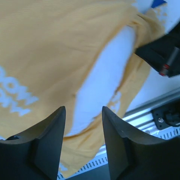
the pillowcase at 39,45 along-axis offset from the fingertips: 4.8 in
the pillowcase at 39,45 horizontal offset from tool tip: left 2.8 in
